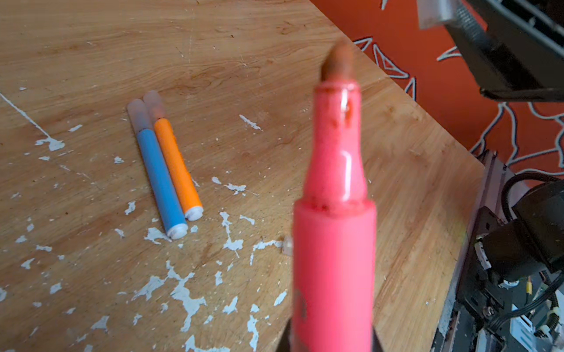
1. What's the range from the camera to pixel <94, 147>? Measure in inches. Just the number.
10.6
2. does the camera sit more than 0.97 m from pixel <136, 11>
no
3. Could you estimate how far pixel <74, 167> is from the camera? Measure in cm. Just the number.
25.6
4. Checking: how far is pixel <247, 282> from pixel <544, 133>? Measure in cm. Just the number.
63.1
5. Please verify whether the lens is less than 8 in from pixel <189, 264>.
no
